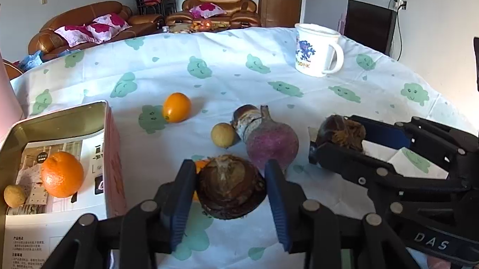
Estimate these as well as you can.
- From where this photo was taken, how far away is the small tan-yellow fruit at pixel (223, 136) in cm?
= 22.4
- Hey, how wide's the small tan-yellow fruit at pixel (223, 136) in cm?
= 2.6
